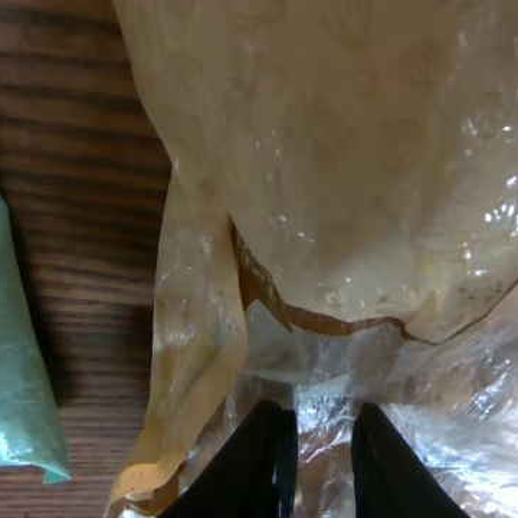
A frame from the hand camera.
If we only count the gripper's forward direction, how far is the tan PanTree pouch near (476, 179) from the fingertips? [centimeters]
about 2.3 centimeters
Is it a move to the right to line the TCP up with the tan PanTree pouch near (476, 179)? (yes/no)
yes
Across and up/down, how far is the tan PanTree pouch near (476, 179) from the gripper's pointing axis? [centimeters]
3.3 centimeters right; 4.5 centimeters up
